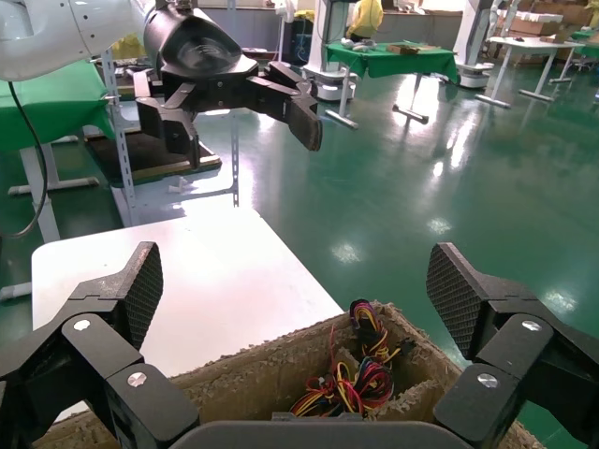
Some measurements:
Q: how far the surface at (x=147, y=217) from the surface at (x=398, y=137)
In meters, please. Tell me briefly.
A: ~2.38 meters
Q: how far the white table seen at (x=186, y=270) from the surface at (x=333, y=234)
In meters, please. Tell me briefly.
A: ~1.34 meters
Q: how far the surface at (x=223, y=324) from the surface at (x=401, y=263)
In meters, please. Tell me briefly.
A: ~1.39 meters
